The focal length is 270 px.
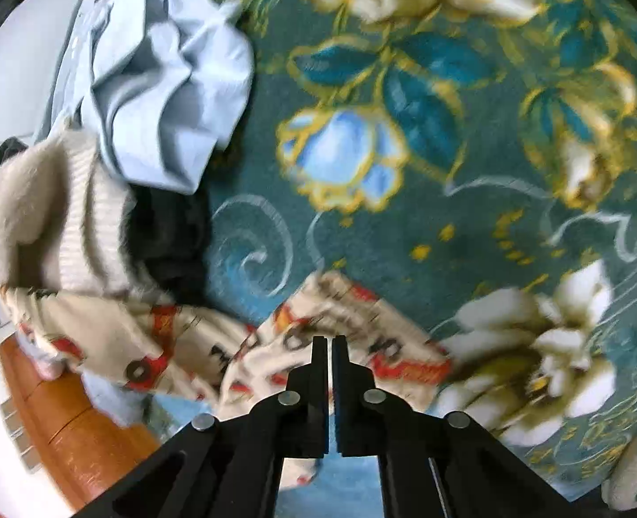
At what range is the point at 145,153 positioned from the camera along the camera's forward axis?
0.138 meters

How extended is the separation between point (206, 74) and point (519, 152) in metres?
0.200

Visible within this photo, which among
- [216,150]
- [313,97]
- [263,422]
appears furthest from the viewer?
[216,150]

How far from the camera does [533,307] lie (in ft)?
0.383

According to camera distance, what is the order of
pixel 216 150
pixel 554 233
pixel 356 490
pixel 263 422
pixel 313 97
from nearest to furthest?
pixel 263 422
pixel 554 233
pixel 313 97
pixel 216 150
pixel 356 490

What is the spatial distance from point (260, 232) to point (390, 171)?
0.100m

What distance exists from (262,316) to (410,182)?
0.154 m

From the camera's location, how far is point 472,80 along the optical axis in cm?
10.1

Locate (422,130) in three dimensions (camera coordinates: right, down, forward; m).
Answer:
(0.053, -0.067, 0.123)

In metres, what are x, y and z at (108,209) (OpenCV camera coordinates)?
(-0.148, -0.036, 0.149)

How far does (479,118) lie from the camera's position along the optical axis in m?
0.107

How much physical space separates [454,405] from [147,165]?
252 millimetres

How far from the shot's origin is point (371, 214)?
15.2 centimetres

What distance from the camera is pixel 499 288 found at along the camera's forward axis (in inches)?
4.95

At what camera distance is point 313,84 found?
141mm

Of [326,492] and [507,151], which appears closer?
[507,151]

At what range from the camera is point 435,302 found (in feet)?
0.483

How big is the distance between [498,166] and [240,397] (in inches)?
9.96

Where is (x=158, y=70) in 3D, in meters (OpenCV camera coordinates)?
(-0.125, -0.149, 0.149)

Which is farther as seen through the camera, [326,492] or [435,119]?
[326,492]

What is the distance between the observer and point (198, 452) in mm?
52

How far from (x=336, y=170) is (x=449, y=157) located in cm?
6.5

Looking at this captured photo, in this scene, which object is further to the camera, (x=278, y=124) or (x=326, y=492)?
(x=326, y=492)
